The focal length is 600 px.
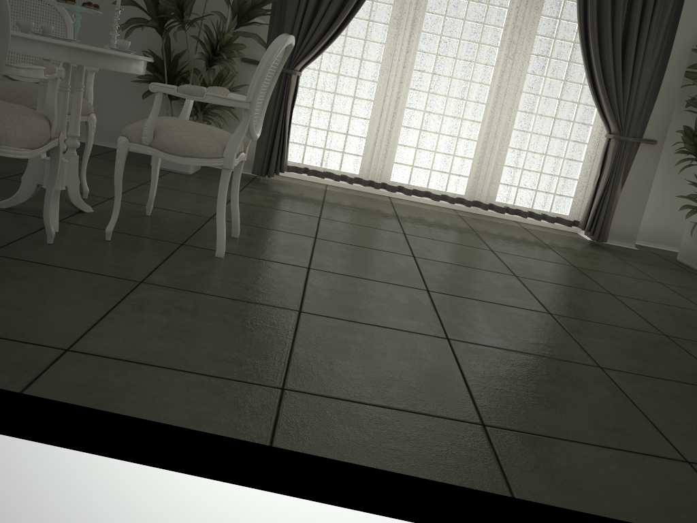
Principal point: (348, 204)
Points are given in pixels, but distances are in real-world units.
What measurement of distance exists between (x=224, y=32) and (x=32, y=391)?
11.2 feet

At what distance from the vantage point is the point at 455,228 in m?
4.65

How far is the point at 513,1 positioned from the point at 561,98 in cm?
90

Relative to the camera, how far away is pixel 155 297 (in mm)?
2171

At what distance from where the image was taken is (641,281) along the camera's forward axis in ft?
13.4

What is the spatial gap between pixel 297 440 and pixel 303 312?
0.86 m

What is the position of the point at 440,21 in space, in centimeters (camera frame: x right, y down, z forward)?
(77, -153, 503)

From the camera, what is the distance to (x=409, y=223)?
4479 millimetres

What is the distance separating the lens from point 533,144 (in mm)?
5157

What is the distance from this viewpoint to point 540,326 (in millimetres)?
2712

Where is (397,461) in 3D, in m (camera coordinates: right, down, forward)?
(0.12, 0.63, 1.47)

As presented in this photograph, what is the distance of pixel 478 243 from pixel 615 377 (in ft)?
6.62

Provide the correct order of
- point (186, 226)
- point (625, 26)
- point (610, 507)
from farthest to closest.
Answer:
point (625, 26)
point (186, 226)
point (610, 507)

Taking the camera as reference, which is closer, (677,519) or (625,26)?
(677,519)

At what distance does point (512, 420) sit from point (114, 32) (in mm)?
2460

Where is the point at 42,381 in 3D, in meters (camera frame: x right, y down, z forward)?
(-0.77, 0.44, 1.51)

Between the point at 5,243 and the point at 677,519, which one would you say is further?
the point at 5,243

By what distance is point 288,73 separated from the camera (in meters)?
4.83

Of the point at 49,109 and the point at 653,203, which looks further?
the point at 653,203

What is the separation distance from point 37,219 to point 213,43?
2085 mm

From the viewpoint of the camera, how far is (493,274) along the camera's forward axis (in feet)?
11.4

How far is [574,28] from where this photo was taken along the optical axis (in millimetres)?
4984

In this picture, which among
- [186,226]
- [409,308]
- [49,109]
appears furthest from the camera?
[186,226]
